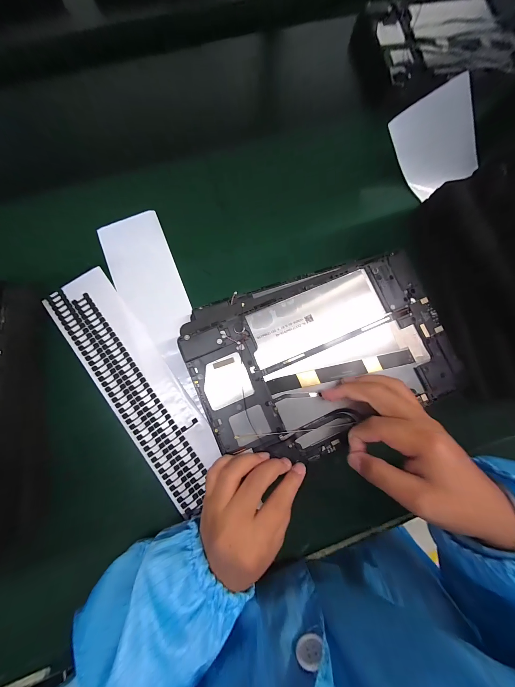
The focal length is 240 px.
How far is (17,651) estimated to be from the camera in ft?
0.76

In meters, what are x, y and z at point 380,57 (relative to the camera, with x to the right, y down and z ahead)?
(0.171, -0.398, 0.339)

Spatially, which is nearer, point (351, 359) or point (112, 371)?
point (351, 359)

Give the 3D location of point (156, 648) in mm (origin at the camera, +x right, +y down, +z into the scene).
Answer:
(-67, 201, 161)

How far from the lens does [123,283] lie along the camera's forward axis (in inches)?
11.25

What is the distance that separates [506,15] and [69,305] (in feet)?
2.38

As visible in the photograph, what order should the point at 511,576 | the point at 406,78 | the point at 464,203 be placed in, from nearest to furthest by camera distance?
1. the point at 511,576
2. the point at 464,203
3. the point at 406,78

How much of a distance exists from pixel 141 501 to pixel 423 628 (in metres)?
0.32

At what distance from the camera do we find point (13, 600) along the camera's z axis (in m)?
0.23

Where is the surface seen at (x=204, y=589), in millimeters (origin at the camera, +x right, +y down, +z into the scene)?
(-38, 179, 178)

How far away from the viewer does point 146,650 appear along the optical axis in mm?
161

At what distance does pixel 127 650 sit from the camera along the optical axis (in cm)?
15.9

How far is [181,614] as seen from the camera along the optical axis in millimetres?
174

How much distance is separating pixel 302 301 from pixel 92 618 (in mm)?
309

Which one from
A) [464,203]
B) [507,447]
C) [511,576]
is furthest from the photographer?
[507,447]

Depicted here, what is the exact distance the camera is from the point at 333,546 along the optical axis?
0.837 feet

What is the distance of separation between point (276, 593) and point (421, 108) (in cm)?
49.3

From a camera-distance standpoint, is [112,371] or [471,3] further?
[471,3]

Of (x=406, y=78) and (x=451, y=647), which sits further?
(x=406, y=78)

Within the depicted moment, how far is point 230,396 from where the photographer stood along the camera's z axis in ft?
0.73

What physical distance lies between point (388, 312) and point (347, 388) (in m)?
0.09

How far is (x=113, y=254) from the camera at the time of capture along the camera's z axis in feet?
0.95

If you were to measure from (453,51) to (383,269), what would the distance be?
38.3cm
